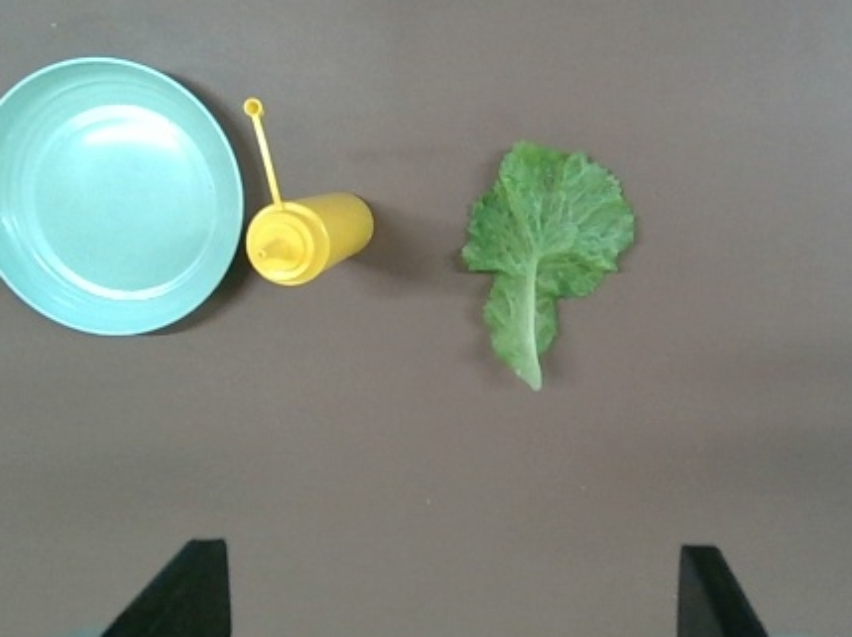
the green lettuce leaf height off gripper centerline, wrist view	up: 53 mm
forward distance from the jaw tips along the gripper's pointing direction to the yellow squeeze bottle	266 mm
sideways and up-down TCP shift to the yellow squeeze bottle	left: 104 mm / up: 54 mm
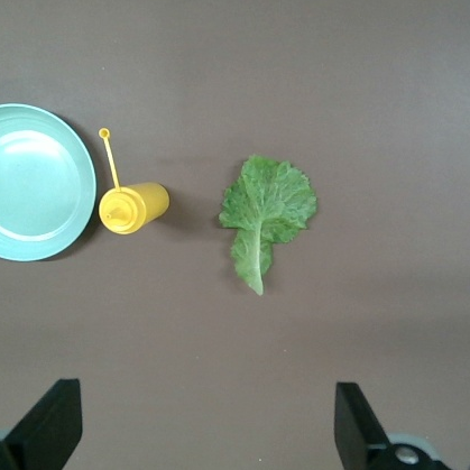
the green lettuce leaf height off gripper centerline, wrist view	up: 53 mm
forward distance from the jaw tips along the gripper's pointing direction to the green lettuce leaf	398 mm
